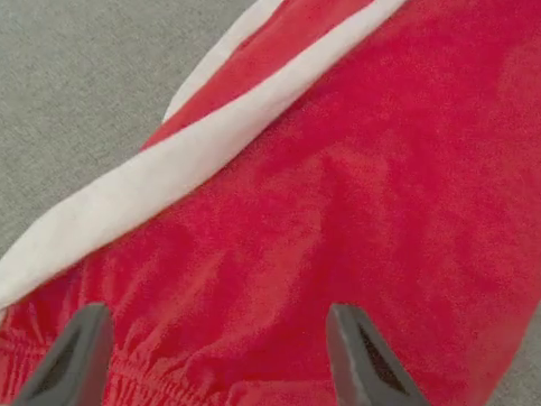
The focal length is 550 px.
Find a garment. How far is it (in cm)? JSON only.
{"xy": [380, 167], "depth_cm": 18.2}
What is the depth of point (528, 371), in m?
0.172
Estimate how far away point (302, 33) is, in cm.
19.9
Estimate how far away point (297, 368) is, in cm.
15.6
